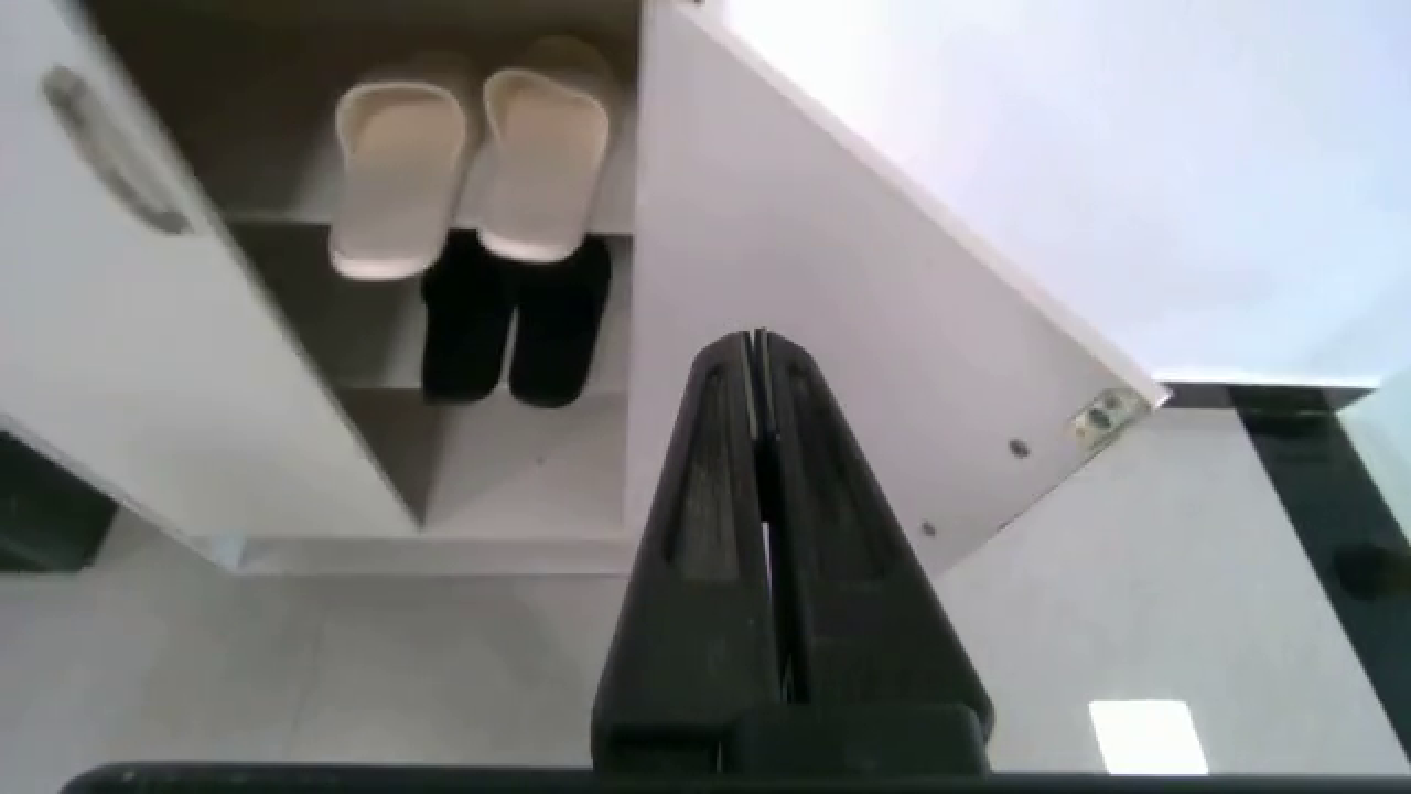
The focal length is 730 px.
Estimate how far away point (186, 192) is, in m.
0.433
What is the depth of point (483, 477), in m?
1.021
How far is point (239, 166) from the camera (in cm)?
57.7
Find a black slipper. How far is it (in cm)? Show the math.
Pixel: (561, 290)
Edges: (519, 320), (598, 324)
Size in the image = √((598 − 519)² + (324 − 320)²) = 79 px
Physical size ≈ 8.5 cm
Distance from the camera = focal length × physical size / size in the image = 730 × 8.5 / 79 = 78.5 cm
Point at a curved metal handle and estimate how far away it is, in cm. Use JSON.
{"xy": [67, 89], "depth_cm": 37.6}
